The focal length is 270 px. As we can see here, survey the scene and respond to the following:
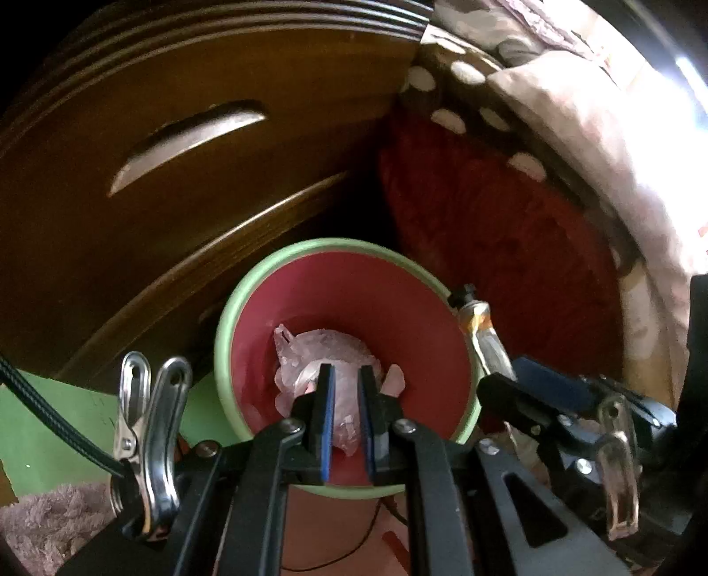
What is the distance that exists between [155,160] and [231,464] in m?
0.137

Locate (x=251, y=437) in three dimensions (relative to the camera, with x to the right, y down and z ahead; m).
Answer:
(-0.068, 0.100, 0.176)

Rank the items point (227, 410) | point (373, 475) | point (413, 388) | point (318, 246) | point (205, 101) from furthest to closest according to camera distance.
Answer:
point (413, 388), point (318, 246), point (227, 410), point (205, 101), point (373, 475)

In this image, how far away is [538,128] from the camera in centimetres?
12.3

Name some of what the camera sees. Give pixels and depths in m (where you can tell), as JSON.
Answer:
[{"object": "tube", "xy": [480, 328], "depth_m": 0.130}, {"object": "drawer", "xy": [177, 177], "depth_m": 0.119}, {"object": "green mat", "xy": [37, 454]}]

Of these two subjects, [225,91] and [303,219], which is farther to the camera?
[303,219]

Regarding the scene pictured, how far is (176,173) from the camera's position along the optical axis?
115mm

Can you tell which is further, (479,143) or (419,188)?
(419,188)

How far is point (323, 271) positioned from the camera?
28.9 cm

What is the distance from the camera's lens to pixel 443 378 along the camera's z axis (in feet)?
0.952

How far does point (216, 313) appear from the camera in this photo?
0.277 meters

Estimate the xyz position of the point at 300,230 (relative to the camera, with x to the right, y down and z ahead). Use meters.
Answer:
(-0.044, -0.076, 0.278)

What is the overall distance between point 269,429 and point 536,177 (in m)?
0.253

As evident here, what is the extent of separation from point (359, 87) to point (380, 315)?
271 mm

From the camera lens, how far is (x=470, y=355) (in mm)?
249

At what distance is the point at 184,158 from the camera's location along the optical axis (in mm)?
112

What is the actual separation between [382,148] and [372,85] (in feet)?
0.332

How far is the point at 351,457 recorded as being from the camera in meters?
0.308
